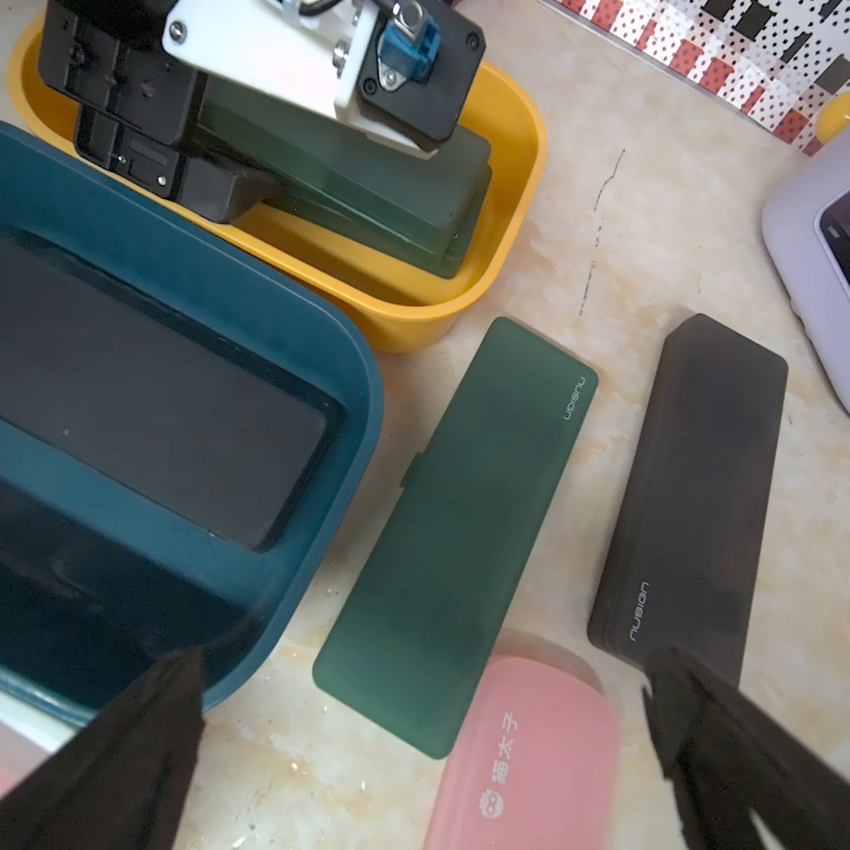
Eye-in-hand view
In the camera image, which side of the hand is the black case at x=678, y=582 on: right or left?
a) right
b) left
a)
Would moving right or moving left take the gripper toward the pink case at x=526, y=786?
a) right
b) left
a)
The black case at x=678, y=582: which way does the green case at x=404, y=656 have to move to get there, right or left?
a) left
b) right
b)
